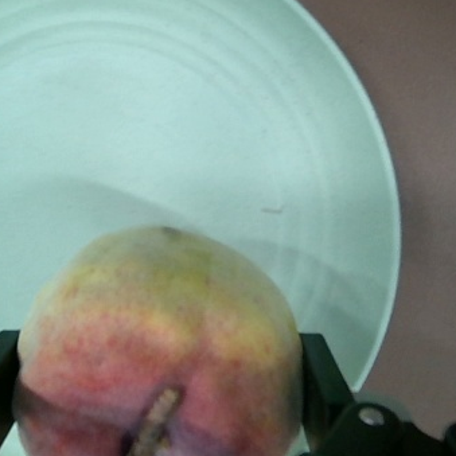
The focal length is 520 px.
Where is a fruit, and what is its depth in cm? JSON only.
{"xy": [162, 323], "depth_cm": 12.6}
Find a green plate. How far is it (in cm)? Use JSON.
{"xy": [69, 78], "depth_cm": 20.6}
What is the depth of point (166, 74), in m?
0.203
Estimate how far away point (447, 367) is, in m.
0.206
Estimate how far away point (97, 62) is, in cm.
20.5
